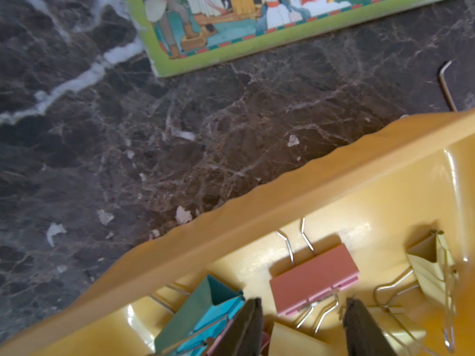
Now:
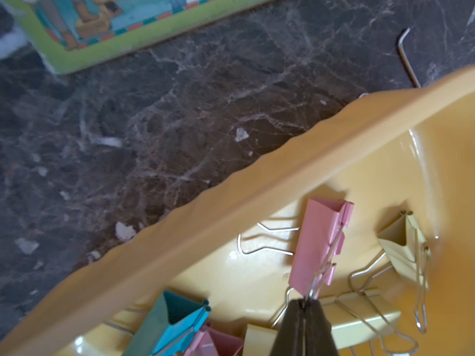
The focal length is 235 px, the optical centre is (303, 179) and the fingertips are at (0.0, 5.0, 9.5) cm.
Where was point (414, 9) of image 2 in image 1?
[456, 44]
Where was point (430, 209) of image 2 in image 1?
[460, 232]
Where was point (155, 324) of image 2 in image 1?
[195, 306]
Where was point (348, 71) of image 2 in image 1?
[392, 94]
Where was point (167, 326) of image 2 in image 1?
[210, 306]
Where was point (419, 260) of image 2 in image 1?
[447, 281]
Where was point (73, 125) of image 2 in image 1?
[161, 119]
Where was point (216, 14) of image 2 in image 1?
[289, 38]
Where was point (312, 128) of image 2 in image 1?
[356, 141]
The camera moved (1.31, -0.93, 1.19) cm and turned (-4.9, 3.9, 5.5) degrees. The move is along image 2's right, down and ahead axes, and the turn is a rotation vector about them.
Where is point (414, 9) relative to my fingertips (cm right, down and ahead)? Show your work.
In image 1: (456, 44)
Lens distortion: small
Corrected for the turn = (456, 44) rotated by (4.9, -3.9, -5.5) degrees = (427, 8)
Disparity in x = 427 - 414 = 13 px
Pixels from centre = 427 - 303 = 124 px
Depth = (focal length · move right - pixels from centre · move ahead) / disparity = (235 · 1.31 - 124 · 1.19) / 13 = (307.85 - 147.56) / 13 = 160.29 / 13 = 12.3 cm
Right of the camera ≈ 5.8 cm
Down from the camera ≈ -8.4 cm
Offset = (right, down, depth) - fingertips = (5.8, -8.4, 12.3) - (0.0, 5.0, 9.5) = (5.8, -13.4, 2.8) cm
Would the fingertips close on that exact spot? no
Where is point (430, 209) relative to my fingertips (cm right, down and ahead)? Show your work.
In image 1: (460, 232)
Lens distortion: small, but non-square pixels can throw off triangulation
Depth ≈ 15.9 cm
Right of the camera = (x - centre x) · depth / focal length = (430 - 303) · 15.9 / 235 = 8.6 cm
Down from the camera = (y - centre y) · depth / focal length = (209 - 179) · 15.9 / 235 = 2.0 cm
Offset = (right, down, depth) - fingertips = (8.6, 2.0, 15.9) - (0.0, 5.0, 9.5) = (8.6, -3.0, 6.4) cm
Would the fingertips close on that exact spot? no
